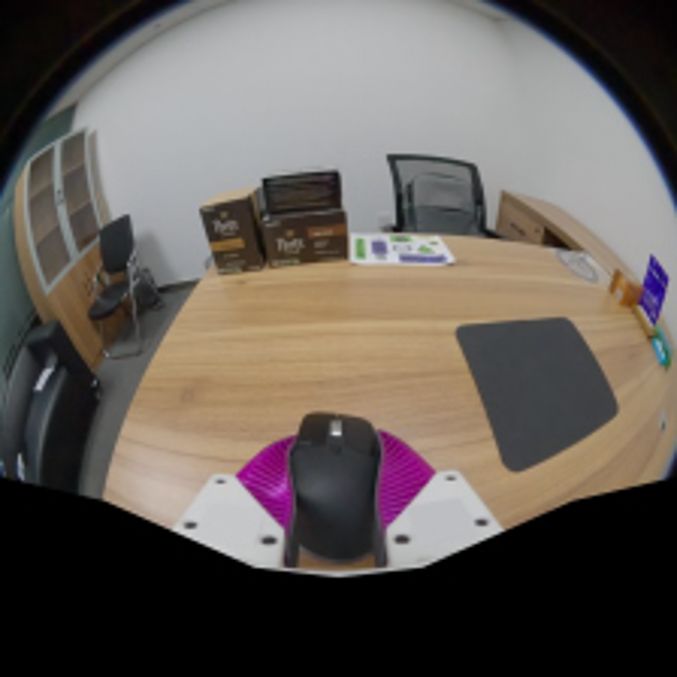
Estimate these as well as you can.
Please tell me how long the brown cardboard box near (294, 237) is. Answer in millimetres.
~149 mm

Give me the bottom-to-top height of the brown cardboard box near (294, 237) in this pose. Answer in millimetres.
~90 mm

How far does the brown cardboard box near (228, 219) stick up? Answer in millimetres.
~145 mm

